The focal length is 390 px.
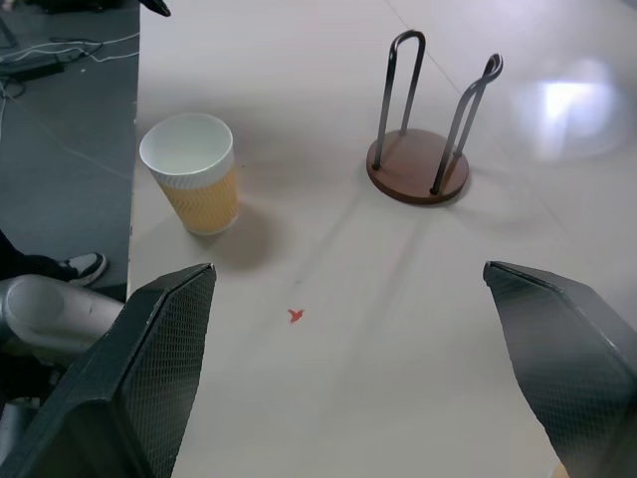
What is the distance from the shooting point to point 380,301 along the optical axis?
1.038 ft

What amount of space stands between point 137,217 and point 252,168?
12.0 cm

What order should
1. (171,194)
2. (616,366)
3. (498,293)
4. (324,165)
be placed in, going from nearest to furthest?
(616,366), (498,293), (171,194), (324,165)

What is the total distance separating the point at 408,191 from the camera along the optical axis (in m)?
0.376

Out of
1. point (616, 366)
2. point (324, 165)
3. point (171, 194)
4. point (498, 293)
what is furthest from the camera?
point (324, 165)

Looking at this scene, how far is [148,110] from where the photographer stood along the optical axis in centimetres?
46.3

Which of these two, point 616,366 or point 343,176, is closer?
point 616,366

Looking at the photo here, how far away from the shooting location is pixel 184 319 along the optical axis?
0.081 metres

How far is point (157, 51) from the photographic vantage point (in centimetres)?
54.1

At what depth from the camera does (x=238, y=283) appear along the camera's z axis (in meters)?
0.325

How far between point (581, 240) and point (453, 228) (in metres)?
0.114

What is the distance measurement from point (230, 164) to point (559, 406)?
27.8 centimetres

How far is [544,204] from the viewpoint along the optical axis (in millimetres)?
374

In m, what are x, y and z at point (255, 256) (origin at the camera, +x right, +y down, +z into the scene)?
(-0.050, 0.015, 0.341)

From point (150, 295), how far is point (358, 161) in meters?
0.357

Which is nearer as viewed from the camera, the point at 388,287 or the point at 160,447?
the point at 160,447

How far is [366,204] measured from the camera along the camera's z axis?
378mm

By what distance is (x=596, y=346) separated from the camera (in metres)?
0.064

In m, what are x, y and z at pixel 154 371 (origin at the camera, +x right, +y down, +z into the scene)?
(-0.027, 0.023, 0.066)

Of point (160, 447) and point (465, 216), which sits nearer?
point (160, 447)

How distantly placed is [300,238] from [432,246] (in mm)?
118

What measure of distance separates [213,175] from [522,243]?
0.271 m

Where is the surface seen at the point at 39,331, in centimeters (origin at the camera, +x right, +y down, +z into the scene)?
(-30.7, 10.3, 43.5)
